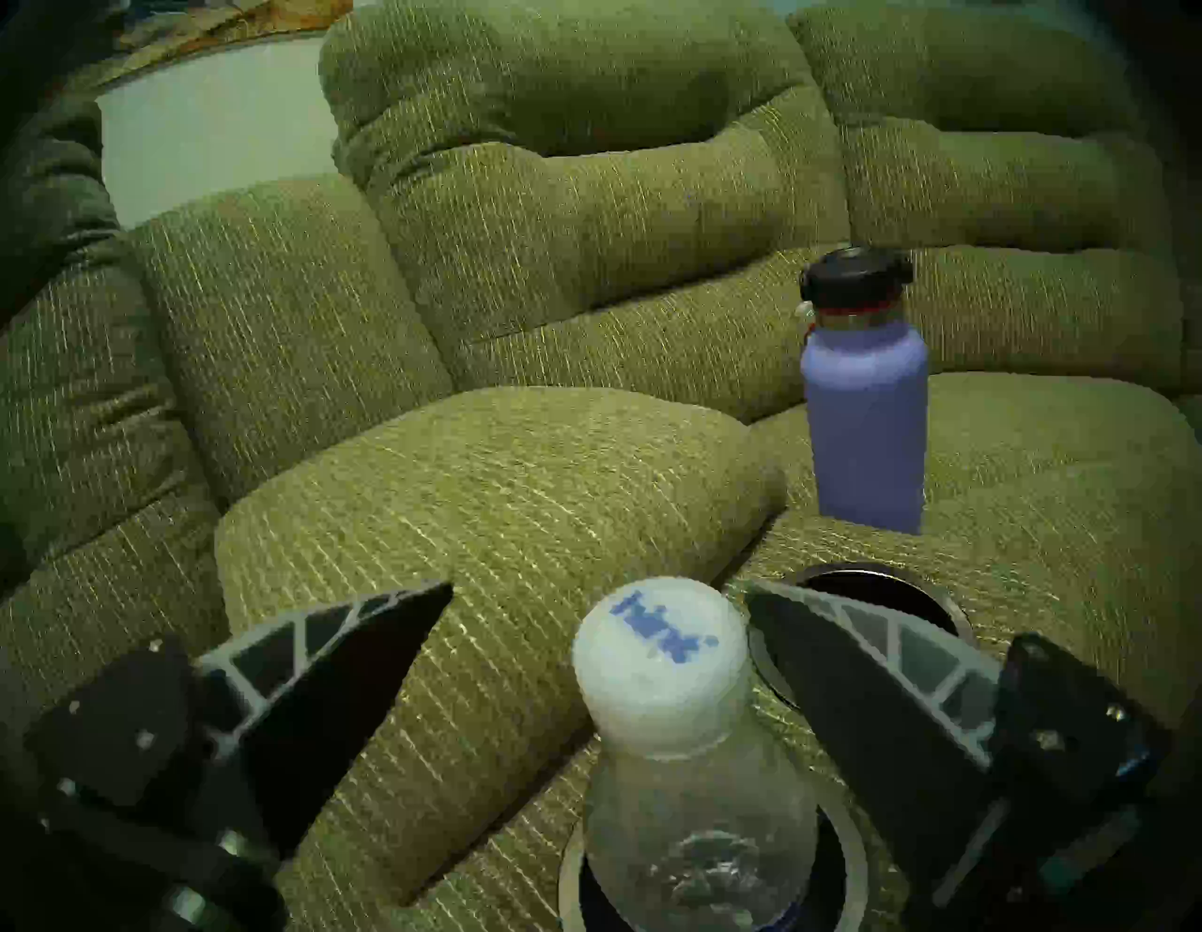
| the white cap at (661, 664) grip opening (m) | 0.03 |
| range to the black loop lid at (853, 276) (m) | 0.22 |
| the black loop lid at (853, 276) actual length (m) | 0.06 |
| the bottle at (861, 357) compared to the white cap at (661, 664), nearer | white cap |
